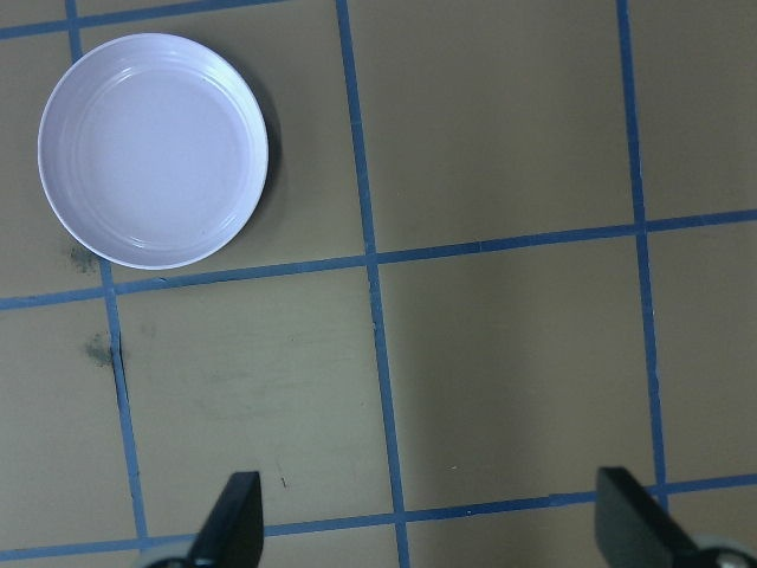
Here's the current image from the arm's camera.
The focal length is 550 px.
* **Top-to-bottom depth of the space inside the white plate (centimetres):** 2.1 cm
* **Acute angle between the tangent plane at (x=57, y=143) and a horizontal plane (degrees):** 39°
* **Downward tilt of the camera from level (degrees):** 86°
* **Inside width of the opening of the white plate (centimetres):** 18.7 cm
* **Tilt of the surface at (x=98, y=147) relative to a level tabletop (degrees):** 6°
